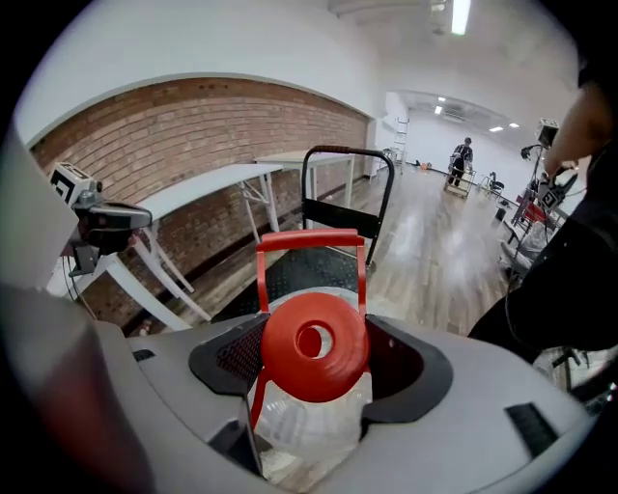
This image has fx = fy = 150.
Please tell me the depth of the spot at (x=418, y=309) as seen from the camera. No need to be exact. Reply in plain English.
Roughly 3 feet from the viewpoint.
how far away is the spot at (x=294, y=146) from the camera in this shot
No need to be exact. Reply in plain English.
The camera is 5 feet from the spot at (x=294, y=146).
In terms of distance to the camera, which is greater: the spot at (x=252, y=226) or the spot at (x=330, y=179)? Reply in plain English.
The spot at (x=330, y=179) is farther.
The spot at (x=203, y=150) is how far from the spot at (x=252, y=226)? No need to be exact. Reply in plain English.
Roughly 2 feet in a straight line.
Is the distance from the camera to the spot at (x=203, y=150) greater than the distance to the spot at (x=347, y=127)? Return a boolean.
False
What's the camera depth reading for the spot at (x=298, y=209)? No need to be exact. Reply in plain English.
6 feet, roughly.
